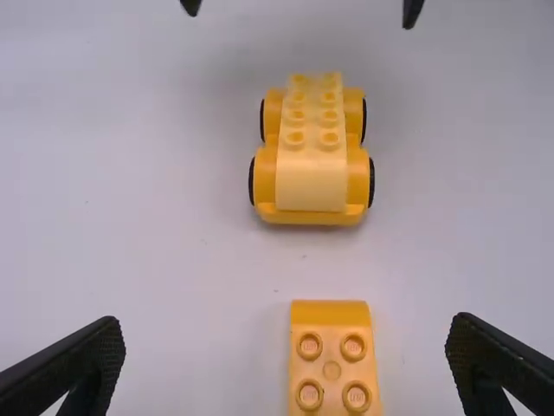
Question: Where in the image do you see any block, and how far from the camera (in centimeters)? Don't guess: give "N/A" if it isn't shown.
Answer: (333, 359), 12.1 centimetres

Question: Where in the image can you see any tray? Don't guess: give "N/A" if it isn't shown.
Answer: N/A

Question: Any car in view?
Answer: Yes.

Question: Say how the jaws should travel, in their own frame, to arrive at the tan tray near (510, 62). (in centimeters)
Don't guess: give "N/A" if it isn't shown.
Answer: N/A

